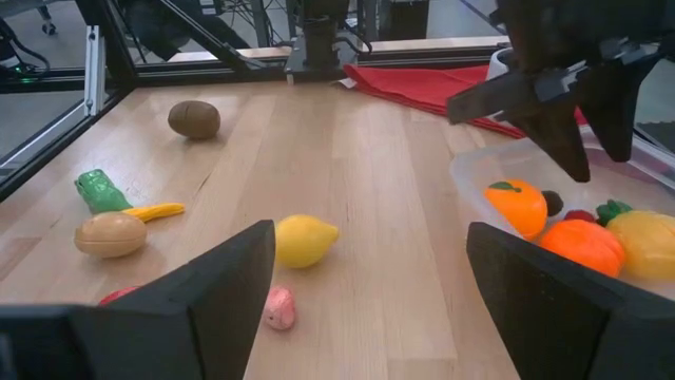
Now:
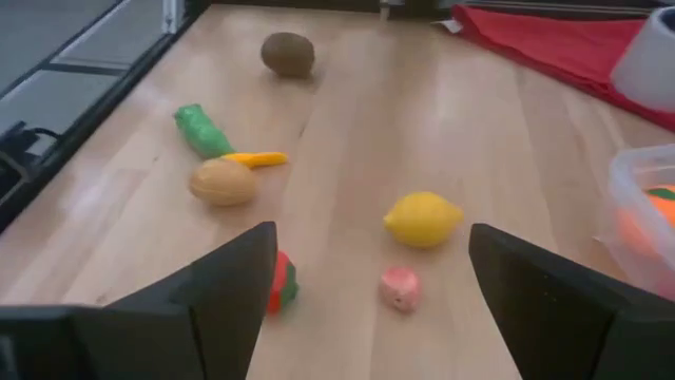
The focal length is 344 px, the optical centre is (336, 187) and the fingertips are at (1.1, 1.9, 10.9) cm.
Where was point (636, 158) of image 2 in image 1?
[470, 159]
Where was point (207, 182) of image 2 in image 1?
[91, 233]
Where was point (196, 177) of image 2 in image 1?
[81, 231]
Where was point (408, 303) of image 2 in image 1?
[280, 320]
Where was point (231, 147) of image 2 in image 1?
[128, 203]
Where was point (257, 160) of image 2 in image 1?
[153, 213]
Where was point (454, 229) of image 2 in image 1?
[330, 247]
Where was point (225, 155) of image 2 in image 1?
[119, 211]
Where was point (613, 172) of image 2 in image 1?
[452, 172]
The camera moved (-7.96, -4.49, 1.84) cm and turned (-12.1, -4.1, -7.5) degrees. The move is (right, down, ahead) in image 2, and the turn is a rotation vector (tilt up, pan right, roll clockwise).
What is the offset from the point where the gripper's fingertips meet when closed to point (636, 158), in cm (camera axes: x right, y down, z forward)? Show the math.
Same point in image 1: (470, 159)
Lens distortion: small
With the camera's turn undone = (470, 159) rotated by (12.1, 4.1, 7.5) degrees = (512, 103)
Disparity in x = 512 - 636 = -124 px
Pixels from centre = 512 - 336 = 176 px
Depth = (focal length * move right - pixels from centre * move ahead) / disparity = (344 * (-7.96) - 176 * 1.84) / (-124) = (-2738.24 - 323.84) / (-124) = -3062.08 / (-124) = 24.7 cm
Right of the camera: about 21.8 cm
Down from the camera: about -2.1 cm
From the fingertips = (right, down, depth) - fingertips = (21.8, -2.1, 24.7) - (1.1, 1.9, 10.9) = (20.7, -4.0, 13.8) cm
Between the fingers? no
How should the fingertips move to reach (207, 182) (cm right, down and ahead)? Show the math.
Same point in image 1: (91, 233)
Lens distortion: small
With the camera's turn undone = (91, 233) rotated by (12.1, 4.1, 7.5) degrees = (126, 130)
Disparity in x = 126 - 207 = -81 px
Pixels from centre = 126 - 336 = -210 px
Depth = (focal length * move right - pixels from centre * move ahead) / disparity = (344 * (-7.96) - (-210) * 1.84) / (-81) = (-2738.24 - (-386.4)) / (-81) = -2351.84 / (-81) = 29.0 cm
Right of the camera = (x - centre x) * depth / focal length = (207 - 336) * 29.0 / 344 = -10.9 cm
Down from the camera = (y - centre y) * depth / focal length = (182 - 187) * 29.0 / 344 = -0.4 cm
From the fingertips = (right, down, depth) - fingertips = (-10.9, -0.4, 29.0) - (1.1, 1.9, 10.9) = (-12.0, -2.3, 18.1) cm
Between the fingers? no
